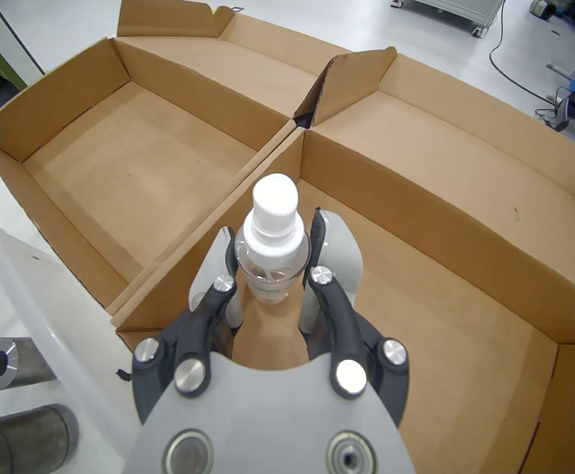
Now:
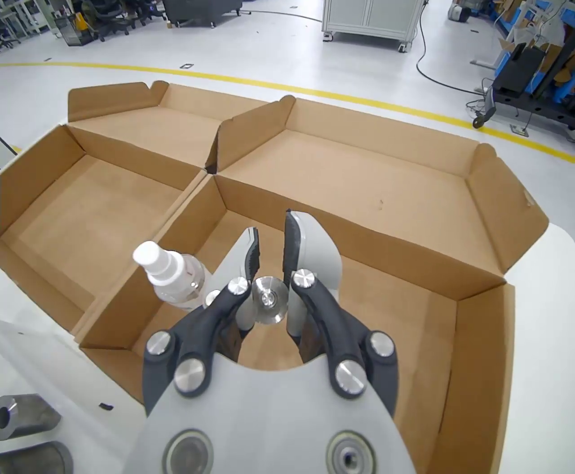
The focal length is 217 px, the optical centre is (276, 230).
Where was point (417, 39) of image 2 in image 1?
[494, 26]
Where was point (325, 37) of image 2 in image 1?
[394, 3]
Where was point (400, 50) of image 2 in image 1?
[475, 34]
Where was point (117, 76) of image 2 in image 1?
hidden
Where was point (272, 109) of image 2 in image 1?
[376, 58]
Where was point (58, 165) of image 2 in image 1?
[98, 89]
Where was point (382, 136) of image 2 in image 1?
[498, 125]
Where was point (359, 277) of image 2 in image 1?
[458, 297]
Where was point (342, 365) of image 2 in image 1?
on the gripper
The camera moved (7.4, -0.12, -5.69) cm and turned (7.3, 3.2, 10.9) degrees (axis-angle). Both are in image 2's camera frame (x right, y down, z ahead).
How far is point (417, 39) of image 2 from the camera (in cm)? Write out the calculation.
In image 1: (494, 26)
Lens distortion: too large to triangulate
Depth by eye ≈ 222.2 cm
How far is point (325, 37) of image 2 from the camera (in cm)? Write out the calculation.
In image 1: (394, 3)
Lens distortion: too large to triangulate
Depth by eye ≈ 223.2 cm
